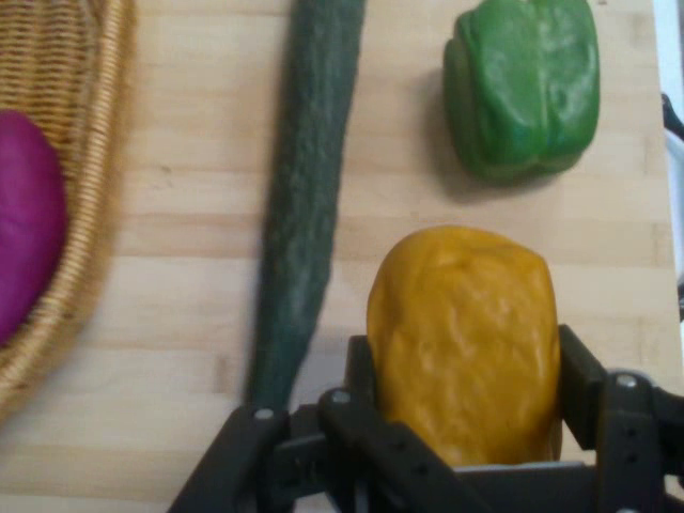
Find the depth of the spot at pixel (604,283). Give it in cm. Roughly is fine.
34cm
How far back from the lens is the cucumber @ (305,214) (cm)? Roughly is fine.
33cm
Does the spot at pixel (501,369) lie farther from the camera than the pepper @ (524,84)?
No
What's farther from the viewpoint: the spot at pixel (314,161) or the spot at pixel (382,404)?
The spot at pixel (314,161)
How far does the spot at pixel (659,134) lie from the point of view of this shot (cm)? Roughly is fine.
35cm
Where along the depth axis is the spot at pixel (192,211), counting from the camera (cm)? Roughly is fine.
36cm
I'd like to know the distance between the spot at pixel (382,404) and the spot at pixel (314,161). Give it in cm. Roughly is fine.
19cm
Tell me the distance from the camera to the spot at pixel (52,162). Give it in cm. Roughly is fine.
34cm
